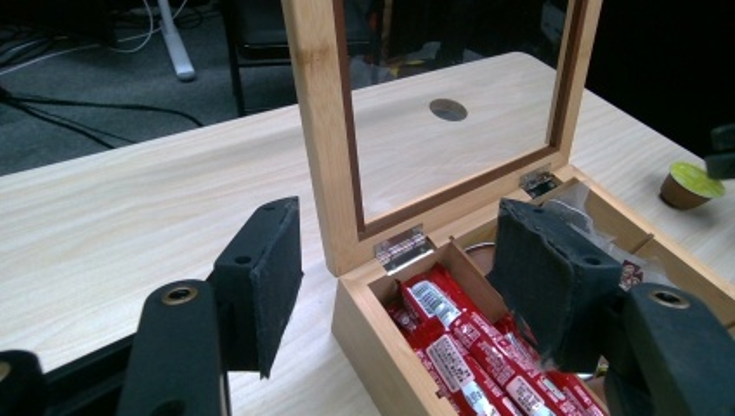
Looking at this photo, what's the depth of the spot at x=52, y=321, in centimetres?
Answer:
25.0 cm, roughly.
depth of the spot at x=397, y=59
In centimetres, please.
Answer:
18.9 cm, roughly.
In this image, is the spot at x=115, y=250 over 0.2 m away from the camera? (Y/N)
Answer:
Y
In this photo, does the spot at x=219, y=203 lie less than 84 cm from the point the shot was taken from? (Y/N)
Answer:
Y
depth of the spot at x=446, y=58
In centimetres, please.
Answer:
Approximately 21.0 cm.
